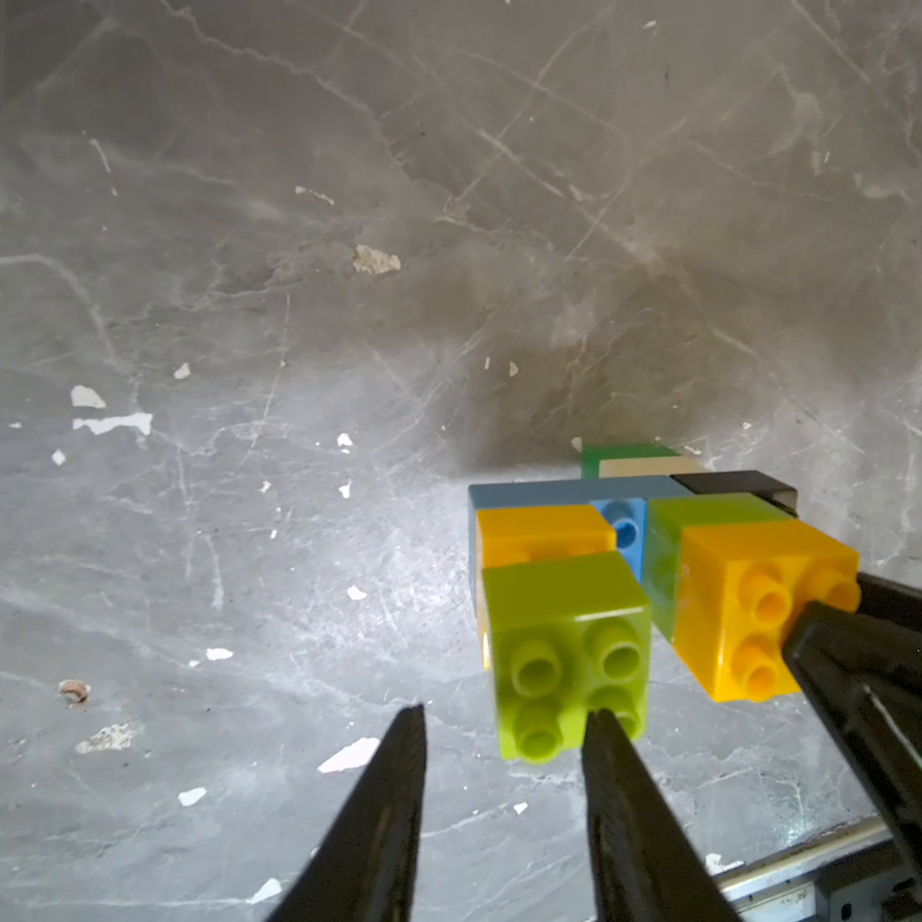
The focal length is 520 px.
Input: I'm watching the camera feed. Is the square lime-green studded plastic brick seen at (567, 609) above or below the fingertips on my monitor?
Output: above
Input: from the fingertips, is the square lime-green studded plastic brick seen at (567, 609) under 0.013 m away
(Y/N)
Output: N
